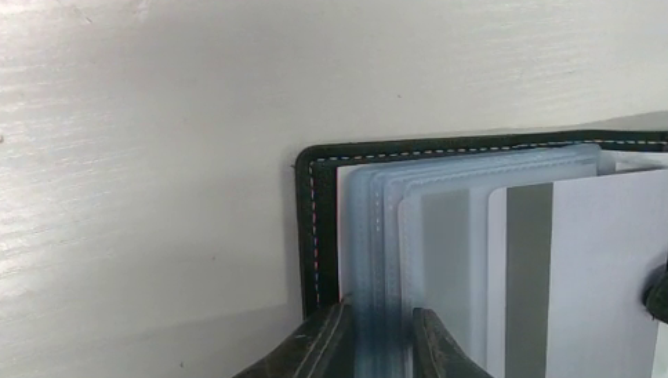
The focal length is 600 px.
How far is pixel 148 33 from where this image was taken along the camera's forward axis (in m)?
0.128

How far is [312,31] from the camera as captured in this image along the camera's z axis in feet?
0.448

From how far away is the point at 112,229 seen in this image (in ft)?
0.444

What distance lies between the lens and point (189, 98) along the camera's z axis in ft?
0.437

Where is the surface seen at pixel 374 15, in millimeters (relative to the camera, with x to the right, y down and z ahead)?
(10, -39, 139)

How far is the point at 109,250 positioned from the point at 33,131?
28 mm

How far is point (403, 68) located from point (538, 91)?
39mm

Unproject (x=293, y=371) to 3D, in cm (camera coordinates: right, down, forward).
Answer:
(-0.6, 3.0, 9.6)

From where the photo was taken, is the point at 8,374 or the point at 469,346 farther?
the point at 469,346

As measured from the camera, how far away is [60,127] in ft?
0.420

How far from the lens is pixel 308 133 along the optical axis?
0.465 ft

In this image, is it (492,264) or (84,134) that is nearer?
(84,134)

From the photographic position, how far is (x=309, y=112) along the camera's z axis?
14.1cm

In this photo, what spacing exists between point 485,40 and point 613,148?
50 millimetres

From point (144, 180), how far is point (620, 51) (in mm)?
126

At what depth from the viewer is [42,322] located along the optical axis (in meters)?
0.136

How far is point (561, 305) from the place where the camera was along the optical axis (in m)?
0.158

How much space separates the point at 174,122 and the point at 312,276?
0.156 feet

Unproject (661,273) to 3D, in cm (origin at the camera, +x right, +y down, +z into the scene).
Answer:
(9.5, 2.4, 16.2)

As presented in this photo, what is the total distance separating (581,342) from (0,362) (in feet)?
0.484
